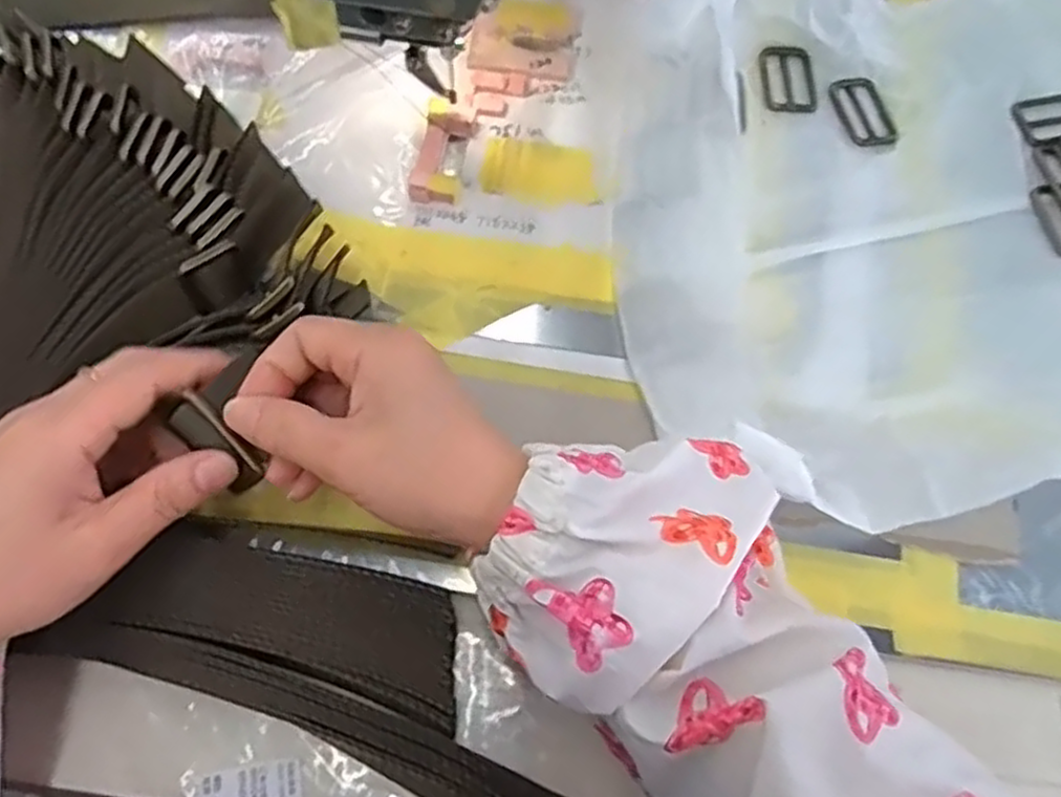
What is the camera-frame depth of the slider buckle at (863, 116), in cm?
42.2
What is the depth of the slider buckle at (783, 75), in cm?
42.9
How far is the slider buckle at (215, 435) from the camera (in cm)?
28.1
